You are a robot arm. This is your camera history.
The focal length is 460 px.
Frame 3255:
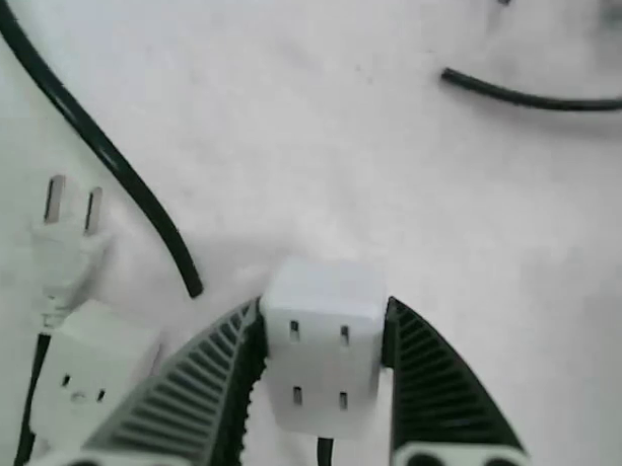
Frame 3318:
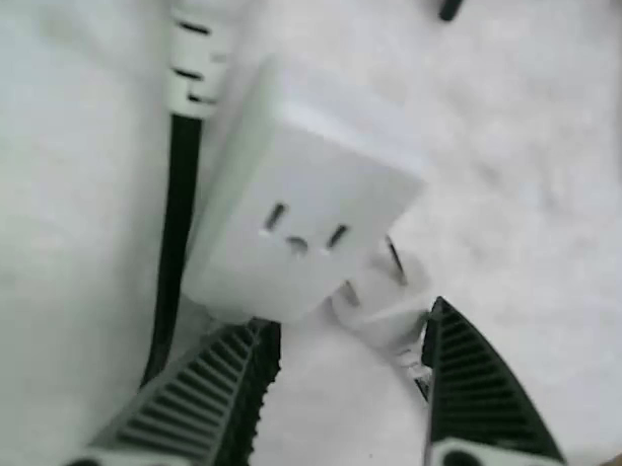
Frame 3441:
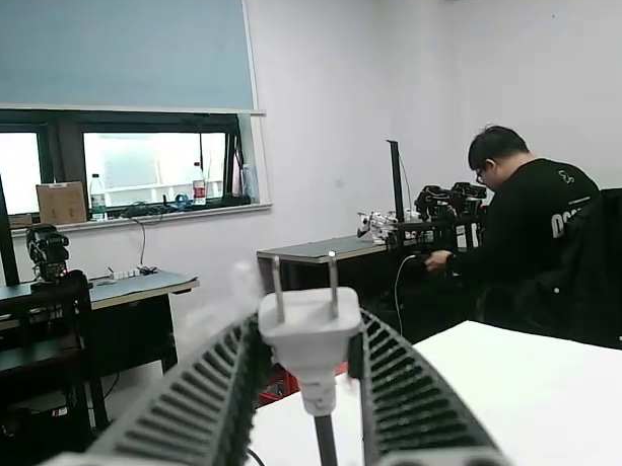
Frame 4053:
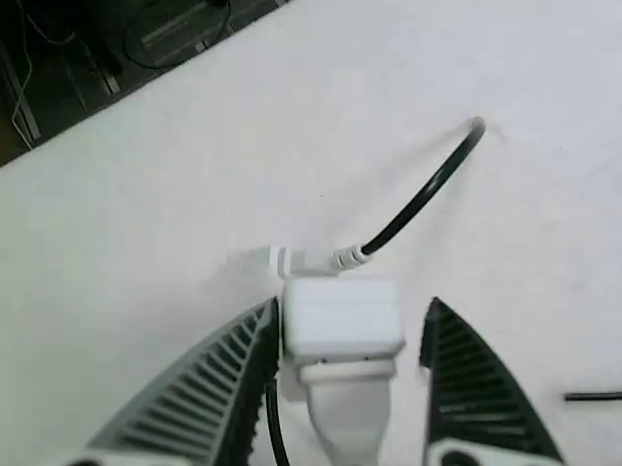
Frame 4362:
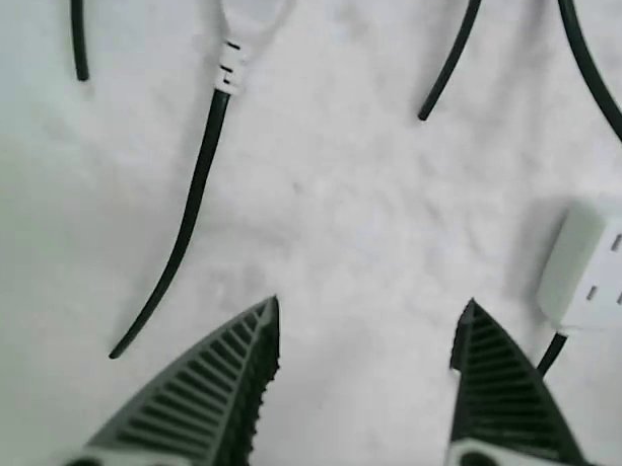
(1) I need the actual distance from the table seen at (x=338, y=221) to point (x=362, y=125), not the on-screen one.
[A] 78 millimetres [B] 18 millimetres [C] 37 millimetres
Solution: [C]
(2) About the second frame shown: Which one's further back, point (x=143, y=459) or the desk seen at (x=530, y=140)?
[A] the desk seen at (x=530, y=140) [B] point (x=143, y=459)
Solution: [A]
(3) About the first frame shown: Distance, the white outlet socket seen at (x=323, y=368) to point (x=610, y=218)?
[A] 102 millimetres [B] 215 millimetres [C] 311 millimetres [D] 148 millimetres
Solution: [A]
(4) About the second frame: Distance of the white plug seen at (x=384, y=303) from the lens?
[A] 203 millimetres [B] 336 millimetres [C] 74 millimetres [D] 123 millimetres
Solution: [D]
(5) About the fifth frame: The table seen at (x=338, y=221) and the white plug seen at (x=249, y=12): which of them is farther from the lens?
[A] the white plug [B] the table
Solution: [B]
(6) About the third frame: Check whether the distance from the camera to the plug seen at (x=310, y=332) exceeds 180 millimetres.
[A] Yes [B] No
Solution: [B]
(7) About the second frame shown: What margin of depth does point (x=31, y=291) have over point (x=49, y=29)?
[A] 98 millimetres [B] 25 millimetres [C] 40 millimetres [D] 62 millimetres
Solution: [B]
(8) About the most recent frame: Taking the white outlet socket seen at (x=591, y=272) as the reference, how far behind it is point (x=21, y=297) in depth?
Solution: 27 millimetres.
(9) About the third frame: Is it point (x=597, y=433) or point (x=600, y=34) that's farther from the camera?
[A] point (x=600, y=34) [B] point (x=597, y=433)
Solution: [A]
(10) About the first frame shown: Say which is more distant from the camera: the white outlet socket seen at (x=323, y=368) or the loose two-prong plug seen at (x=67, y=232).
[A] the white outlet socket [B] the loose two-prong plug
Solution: [B]
